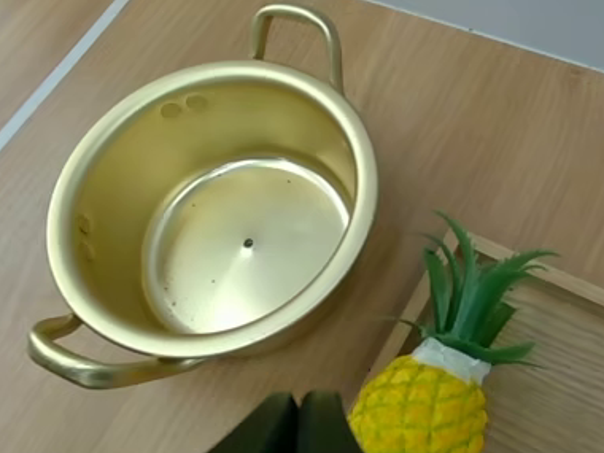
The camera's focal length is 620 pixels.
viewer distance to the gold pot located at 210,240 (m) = 0.374
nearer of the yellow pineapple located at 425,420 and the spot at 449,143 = yellow pineapple located at 425,420
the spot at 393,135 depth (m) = 0.386
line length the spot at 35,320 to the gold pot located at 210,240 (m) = 0.113
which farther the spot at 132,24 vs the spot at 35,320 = spot at 132,24
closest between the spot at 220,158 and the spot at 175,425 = spot at 175,425
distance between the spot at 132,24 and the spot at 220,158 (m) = 0.164
